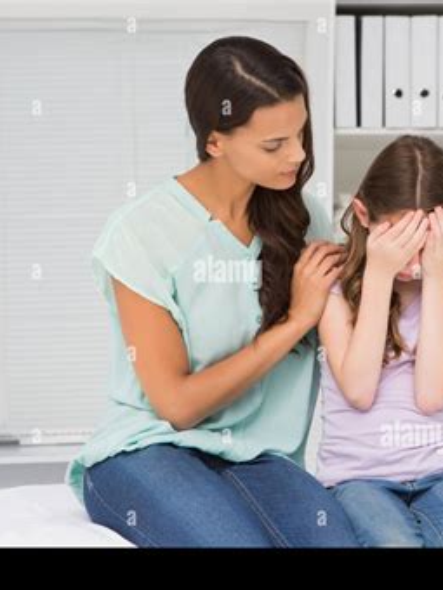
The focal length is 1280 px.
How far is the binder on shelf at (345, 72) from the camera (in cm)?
258.8
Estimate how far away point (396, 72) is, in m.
2.592
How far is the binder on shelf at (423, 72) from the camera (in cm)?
260.2
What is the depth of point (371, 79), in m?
2.592
